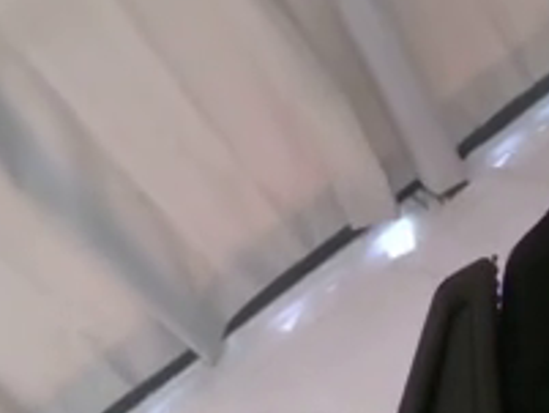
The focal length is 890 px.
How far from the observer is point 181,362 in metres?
1.687

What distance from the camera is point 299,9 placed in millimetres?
1492

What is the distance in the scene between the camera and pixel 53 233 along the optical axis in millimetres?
1539

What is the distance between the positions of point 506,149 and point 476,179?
0.089m

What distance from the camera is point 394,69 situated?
5.037 feet

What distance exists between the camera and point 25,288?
1.562m

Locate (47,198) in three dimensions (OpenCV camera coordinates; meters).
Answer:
(-0.347, -0.008, 1.497)

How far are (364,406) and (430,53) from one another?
65.2cm

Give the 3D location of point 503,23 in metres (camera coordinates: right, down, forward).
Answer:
(0.438, -0.347, 1.689)

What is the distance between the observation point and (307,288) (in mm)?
1700

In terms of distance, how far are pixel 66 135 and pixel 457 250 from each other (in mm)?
681

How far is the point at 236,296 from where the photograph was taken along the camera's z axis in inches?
66.76

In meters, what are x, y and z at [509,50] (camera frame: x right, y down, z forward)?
(0.456, -0.301, 1.712)

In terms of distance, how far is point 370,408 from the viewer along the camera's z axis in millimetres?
1429

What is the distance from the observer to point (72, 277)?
158.9cm
